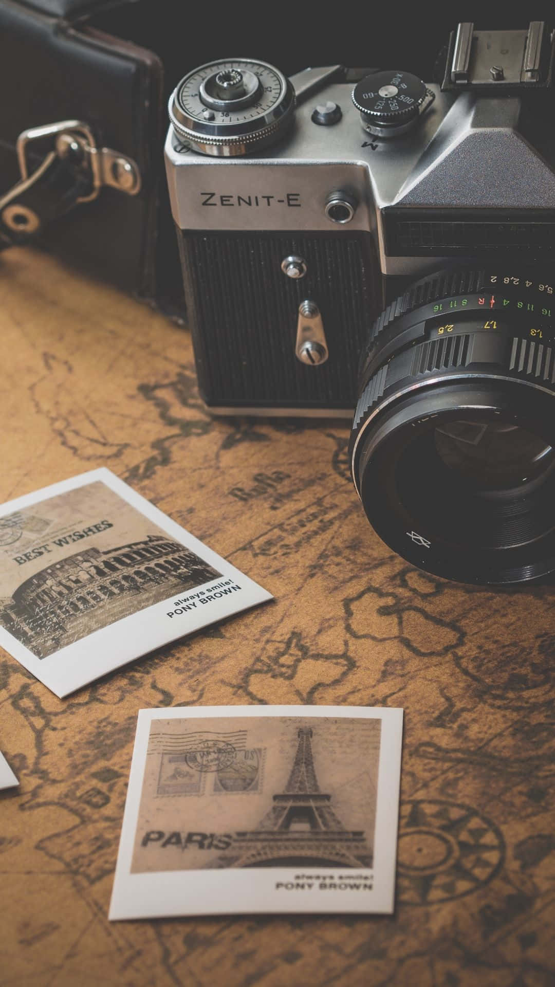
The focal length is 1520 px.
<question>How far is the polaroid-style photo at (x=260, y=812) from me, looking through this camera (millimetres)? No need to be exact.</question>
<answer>315 millimetres</answer>
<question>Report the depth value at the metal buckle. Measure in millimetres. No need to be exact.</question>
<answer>399 millimetres</answer>
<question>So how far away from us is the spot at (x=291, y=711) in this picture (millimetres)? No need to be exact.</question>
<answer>331 millimetres</answer>
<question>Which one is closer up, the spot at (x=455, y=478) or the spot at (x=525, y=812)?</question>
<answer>the spot at (x=525, y=812)</answer>
